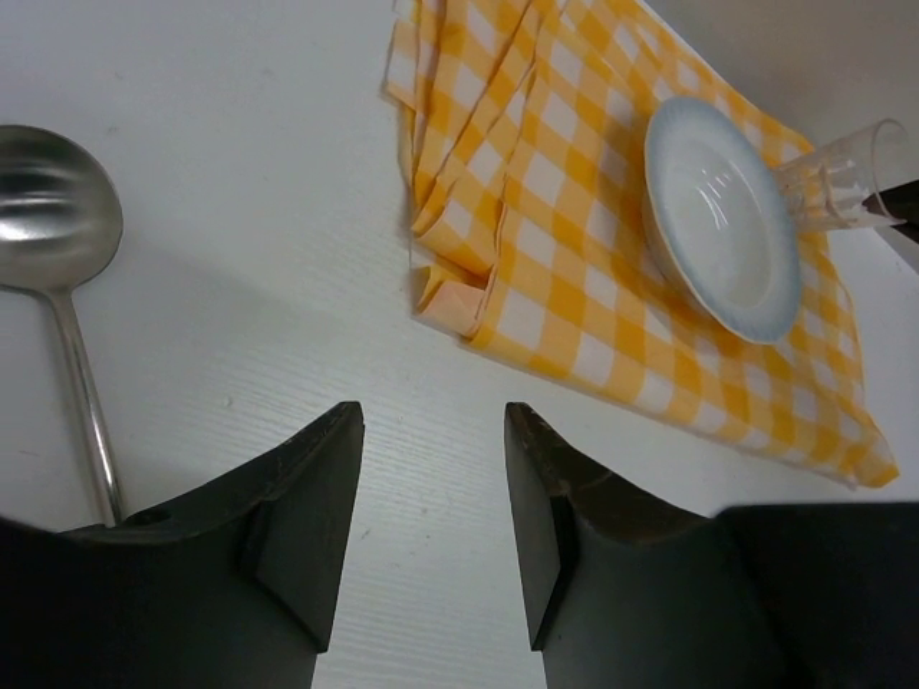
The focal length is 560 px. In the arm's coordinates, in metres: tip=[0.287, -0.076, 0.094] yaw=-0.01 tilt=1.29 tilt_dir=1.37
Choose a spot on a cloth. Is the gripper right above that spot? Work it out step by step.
Cloth: at (527, 99)
Going straight down, the gripper lands at: (319, 461)
Error right in the picture ≈ 0.103 m
Error up in the picture ≈ 0.219 m
Picture right, in the arm's axes = (cos(yaw), sin(yaw)) = (cos(-0.01), sin(-0.01)) = (1.000, -0.010)
Picture up, in the arm's axes = (-sin(yaw), cos(yaw)) = (0.010, 1.000)
Move = error right × picture right + error up × picture up = 0.103 × (1.000, -0.010) + 0.219 × (0.010, 1.000) = (0.105, 0.218) m
Goal = tip + move = (0.287, -0.076) + (0.105, 0.218) = (0.392, 0.142) m
Distance to move = √(0.105² + 0.218²) = 0.242 m
Lined up (within 0.02 m)? 0.242 ≥ 0.02, so no
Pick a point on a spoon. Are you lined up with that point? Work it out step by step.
Spoon: at (59, 200)
Going straight down, the gripper lands at: (319, 461)
Error right in the picture ≈ -0.100 m
Error up in the picture ≈ 0.071 m
Picture right, in the arm's axes = (cos(yaw), sin(yaw)) = (cos(-0.01), sin(-0.01)) = (1.000, -0.010)
Picture up, in the arm's axes = (-sin(yaw), cos(yaw)) = (0.010, 1.000)
Move = error right × picture right + error up × picture up = -0.100 × (1.000, -0.010) + 0.071 × (0.010, 1.000) = (-0.099, 0.072) m
Goal = tip + move = (0.287, -0.076) + (-0.099, 0.072) = (0.188, -0.004) m
Distance to move = √((-0.099)² + 0.072²) = 0.122 m
Lined up (within 0.02 m)? 0.122 ≥ 0.02, so no
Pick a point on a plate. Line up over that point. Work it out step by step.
Plate: at (720, 226)
Going straight down, the gripper lands at: (319, 461)
Error right in the picture ≈ 0.292 m
Error up in the picture ≈ 0.199 m
Picture right, in the arm's axes = (cos(yaw), sin(yaw)) = (cos(-0.01), sin(-0.01)) = (1.000, -0.010)
Picture up, in the arm's axes = (-sin(yaw), cos(yaw)) = (0.010, 1.000)
Move = error right × picture right + error up × picture up = 0.292 × (1.000, -0.010) + 0.199 × (0.010, 1.000) = (0.294, 0.196) m
Goal = tip + move = (0.287, -0.076) + (0.294, 0.196) = (0.581, 0.120) m
Distance to move = √(0.294² + 0.196²) = 0.353 m
Lined up already (within 0.02 m)? 0.353 ≥ 0.02, so no
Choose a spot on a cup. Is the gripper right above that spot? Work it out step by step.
Cup: at (830, 187)
Going straight down, the gripper lands at: (319, 461)
Error right in the picture ≈ 0.364 m
Error up in the picture ≈ 0.230 m
Picture right, in the arm's axes = (cos(yaw), sin(yaw)) = (cos(-0.01), sin(-0.01)) = (1.000, -0.010)
Picture up, in the arm's axes = (-sin(yaw), cos(yaw)) = (0.010, 1.000)
Move = error right × picture right + error up × picture up = 0.364 × (1.000, -0.010) + 0.230 × (0.010, 1.000) = (0.366, 0.226) m
Goal = tip + move = (0.287, -0.076) + (0.366, 0.226) = (0.653, 0.150) m
Distance to move = √(0.366² + 0.226²) = 0.430 m
Lined up (within 0.02 m)? 0.430 ≥ 0.02, so no
